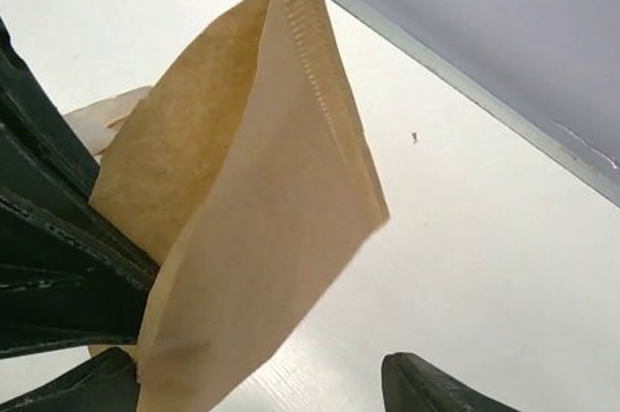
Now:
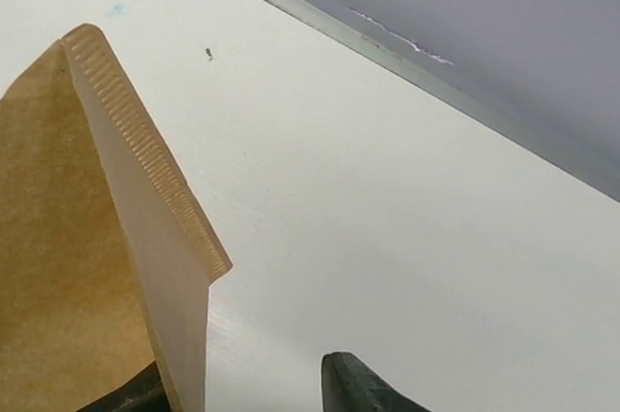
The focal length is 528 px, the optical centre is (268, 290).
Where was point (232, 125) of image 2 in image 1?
[420, 198]
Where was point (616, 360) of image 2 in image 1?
out of view
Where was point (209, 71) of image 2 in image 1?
[411, 151]
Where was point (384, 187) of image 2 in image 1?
[554, 284]
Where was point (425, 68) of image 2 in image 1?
[619, 185]
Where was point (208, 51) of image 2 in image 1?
[414, 135]
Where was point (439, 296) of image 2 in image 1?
[590, 401]
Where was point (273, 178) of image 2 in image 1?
[447, 251]
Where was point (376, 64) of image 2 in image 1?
[570, 173]
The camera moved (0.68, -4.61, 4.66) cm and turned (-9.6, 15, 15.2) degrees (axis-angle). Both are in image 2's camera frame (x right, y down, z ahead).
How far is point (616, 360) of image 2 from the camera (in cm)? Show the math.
In image 1: out of view, so can't triangulate
Estimated depth ≈ 44.2 cm
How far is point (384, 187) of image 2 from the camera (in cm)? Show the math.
In image 1: (554, 284)
Lens distortion: small
Without the rotation = (554, 284) rotated by (9.6, -15, -15.2) degrees = (379, 147)
Parallax in y = 147 − 187 = -40 px
Pixels from centre = 147 − 290 = -143 px
Depth = (focal length × move down − pixels from centre × move ahead) / parallax = (528 × (-4.61) − (-143) × 4.66) / (-40) = (-2434.08 − (-666.38)) / (-40) = -1767.7 / (-40) = 44.2 cm
